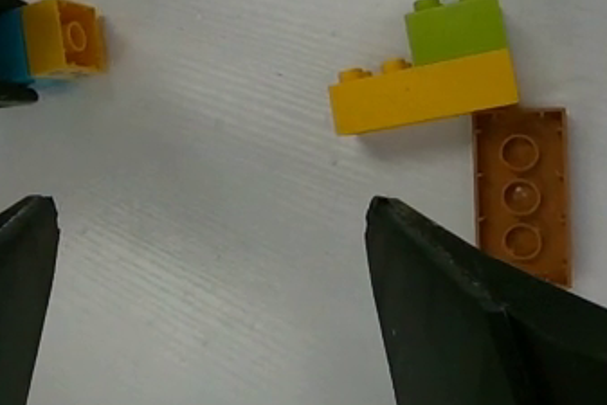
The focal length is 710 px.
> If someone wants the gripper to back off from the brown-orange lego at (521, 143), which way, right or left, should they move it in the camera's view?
left
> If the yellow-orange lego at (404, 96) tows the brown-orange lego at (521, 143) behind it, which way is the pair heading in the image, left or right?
left
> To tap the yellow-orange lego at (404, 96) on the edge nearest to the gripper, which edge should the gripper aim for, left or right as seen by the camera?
left
